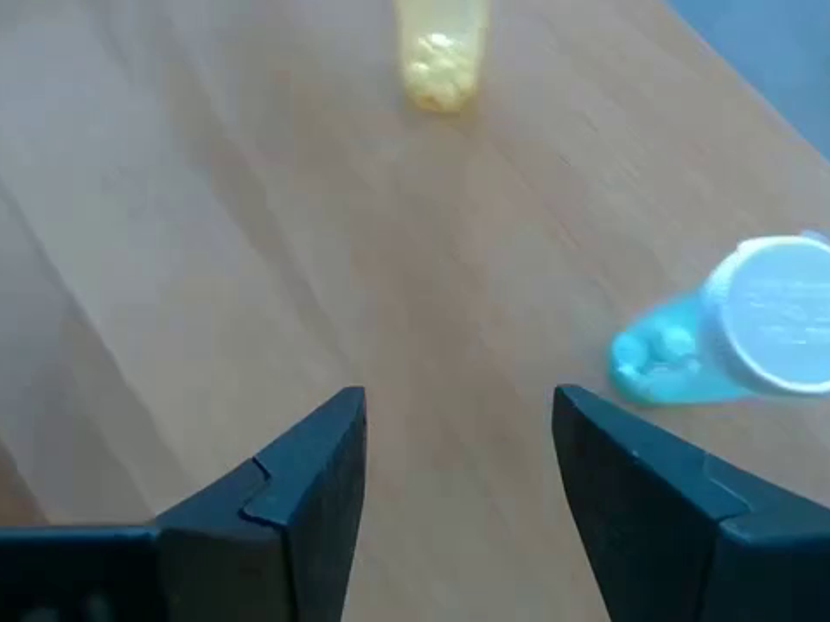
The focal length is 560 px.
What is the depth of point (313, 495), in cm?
6.7
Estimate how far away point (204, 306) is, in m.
0.154
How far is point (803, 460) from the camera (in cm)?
14.7
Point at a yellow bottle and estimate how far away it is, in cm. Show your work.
Location: (441, 25)
Edge pixels: (400, 56), (481, 56)
Span in pixels = 481 - 400 = 81 px
Physical span: about 2.4 cm
Distance from the camera = focal length * physical span / span in pixels = 560 * 2.4 / 81 = 16.6 cm
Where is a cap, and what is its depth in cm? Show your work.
Location: (794, 322)
Edge pixels: (793, 235), (793, 394)
Span in pixels = 394 - 235 = 159 px
Physical span: about 2.6 cm
Distance from the camera = focal length * physical span / span in pixels = 560 * 2.6 / 159 = 9.2 cm
